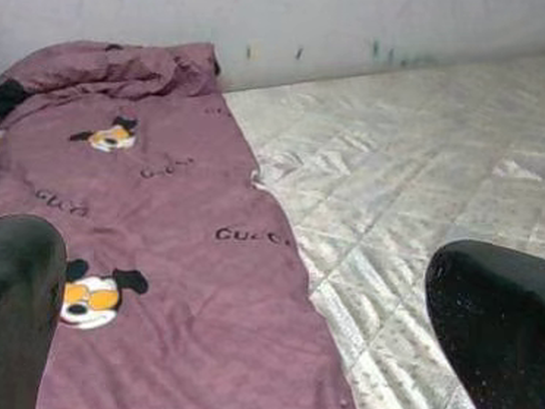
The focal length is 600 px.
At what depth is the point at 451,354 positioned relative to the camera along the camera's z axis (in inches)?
3.91

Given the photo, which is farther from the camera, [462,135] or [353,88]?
[353,88]

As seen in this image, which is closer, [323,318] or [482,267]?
[482,267]

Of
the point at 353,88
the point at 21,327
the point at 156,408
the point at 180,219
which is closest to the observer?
the point at 21,327

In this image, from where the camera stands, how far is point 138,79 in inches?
47.68

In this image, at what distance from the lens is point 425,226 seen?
841 mm

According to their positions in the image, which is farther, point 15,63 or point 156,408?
point 15,63

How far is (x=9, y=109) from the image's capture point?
1.164 m

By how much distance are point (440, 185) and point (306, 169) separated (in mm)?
211

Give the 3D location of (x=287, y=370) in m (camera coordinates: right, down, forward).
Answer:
(0.014, 0.158, 0.565)

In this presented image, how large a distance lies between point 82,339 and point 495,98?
98.1cm

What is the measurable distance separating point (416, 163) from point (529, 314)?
958 mm

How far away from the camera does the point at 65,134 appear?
1079 millimetres

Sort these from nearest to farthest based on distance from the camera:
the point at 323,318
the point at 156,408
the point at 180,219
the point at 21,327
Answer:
the point at 21,327, the point at 156,408, the point at 323,318, the point at 180,219

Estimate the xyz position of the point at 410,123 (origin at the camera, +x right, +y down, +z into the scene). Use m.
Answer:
(0.260, -0.153, 1.163)

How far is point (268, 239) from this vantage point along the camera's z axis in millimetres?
774

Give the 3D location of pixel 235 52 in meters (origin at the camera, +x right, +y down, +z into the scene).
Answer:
(-0.086, -0.342, 1.337)

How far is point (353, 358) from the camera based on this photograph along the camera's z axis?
0.622 metres

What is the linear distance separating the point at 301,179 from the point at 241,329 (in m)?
0.395

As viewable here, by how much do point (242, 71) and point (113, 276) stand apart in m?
0.764

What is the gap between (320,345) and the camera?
60.0 cm

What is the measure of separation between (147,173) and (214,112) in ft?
0.864

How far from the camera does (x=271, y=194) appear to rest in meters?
0.931
